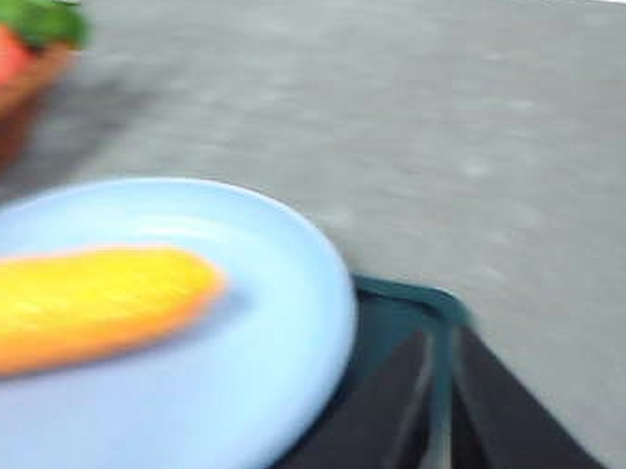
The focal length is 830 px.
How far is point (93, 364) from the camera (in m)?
0.343
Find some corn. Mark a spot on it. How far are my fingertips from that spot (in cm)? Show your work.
Where the fingertips would meet: pixel (443, 351), depth ~ 12.3 cm
Corn: pixel (26, 312), depth ~ 31.6 cm
Ahead = object depth - fingertip depth = 31.6 - 12.3 = 19.3 cm
Right of the fingertips ~ -15.6 cm
Down from the fingertips ~ 3.1 cm
Straight-line distance = sqrt(ahead**2 + right**2 + down**2) = sqrt(19.3**2 + (-15.6)**2 + 3.1**2) = 25.0 cm
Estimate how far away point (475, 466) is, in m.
0.091
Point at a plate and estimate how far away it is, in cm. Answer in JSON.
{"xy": [182, 453], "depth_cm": 30.8}
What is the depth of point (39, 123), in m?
0.506
